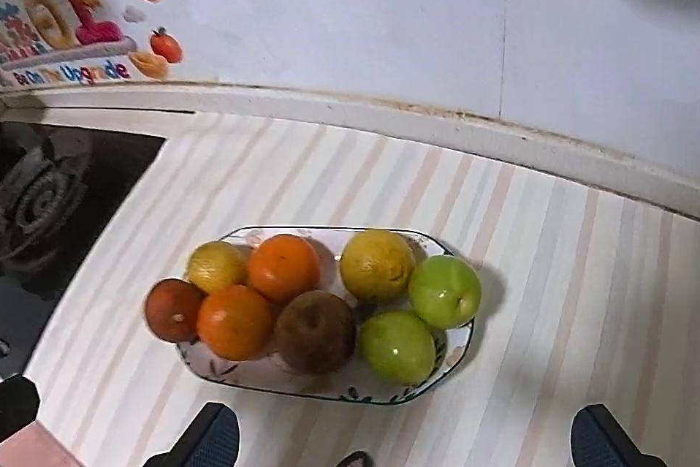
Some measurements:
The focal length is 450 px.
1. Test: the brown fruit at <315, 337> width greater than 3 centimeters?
yes
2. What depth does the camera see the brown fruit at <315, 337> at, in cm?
about 33 centimeters
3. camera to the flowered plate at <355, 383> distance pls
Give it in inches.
about 14 inches
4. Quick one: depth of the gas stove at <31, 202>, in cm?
about 51 centimeters
